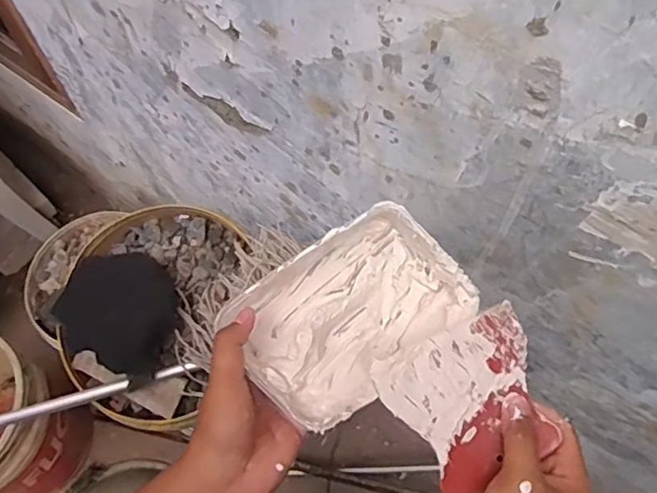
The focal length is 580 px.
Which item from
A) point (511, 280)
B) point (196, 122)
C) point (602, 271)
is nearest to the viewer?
point (602, 271)

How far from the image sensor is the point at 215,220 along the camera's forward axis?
86.2 centimetres

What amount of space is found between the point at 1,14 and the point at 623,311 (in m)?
1.112

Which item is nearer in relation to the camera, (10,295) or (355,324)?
(355,324)

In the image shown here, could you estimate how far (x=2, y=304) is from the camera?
5.356 feet

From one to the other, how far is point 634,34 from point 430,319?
0.237m

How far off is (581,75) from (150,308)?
586 mm

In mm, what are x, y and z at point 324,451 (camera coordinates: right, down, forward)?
(-13, 506, 1450)

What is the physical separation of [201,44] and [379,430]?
1100 millimetres

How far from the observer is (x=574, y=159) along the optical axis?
42.5 centimetres

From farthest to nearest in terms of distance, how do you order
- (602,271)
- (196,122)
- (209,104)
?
(196,122), (209,104), (602,271)

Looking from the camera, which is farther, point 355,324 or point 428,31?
point 355,324

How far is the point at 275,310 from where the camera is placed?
0.461 meters

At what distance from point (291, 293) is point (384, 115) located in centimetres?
18.5

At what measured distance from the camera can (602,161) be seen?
0.409 meters

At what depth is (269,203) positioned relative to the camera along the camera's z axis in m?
0.864

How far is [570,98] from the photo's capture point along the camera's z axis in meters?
0.385

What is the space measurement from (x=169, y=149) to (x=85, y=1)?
28.6 cm

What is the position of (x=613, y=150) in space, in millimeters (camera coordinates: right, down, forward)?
(191, -64, 397)

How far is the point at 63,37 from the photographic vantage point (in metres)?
0.885

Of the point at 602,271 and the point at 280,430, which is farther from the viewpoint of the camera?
the point at 602,271

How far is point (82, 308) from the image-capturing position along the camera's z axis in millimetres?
756

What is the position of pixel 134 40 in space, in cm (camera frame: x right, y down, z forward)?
(-25.5, -27.2, 73.9)
